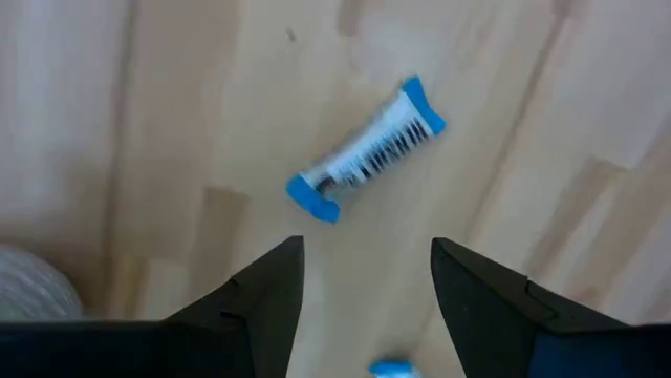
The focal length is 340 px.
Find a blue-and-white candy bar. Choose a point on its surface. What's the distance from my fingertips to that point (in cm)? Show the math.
Where the fingertips would meet: pixel (370, 252), depth ~ 11.0 cm
Blue-and-white candy bar: pixel (366, 152), depth ~ 17.5 cm
Ahead = object depth - fingertip depth = 17.5 - 11.0 = 6.5 cm
Right of the fingertips ~ 0.4 cm
Down from the fingertips ~ -3.9 cm
Distance = sqrt(ahead**2 + right**2 + down**2) = sqrt(6.5**2 + 0.4**2 + (-3.9)**2) = 7.6 cm
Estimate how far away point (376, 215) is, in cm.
21.0
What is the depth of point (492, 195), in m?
0.218
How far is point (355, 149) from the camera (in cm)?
17.5
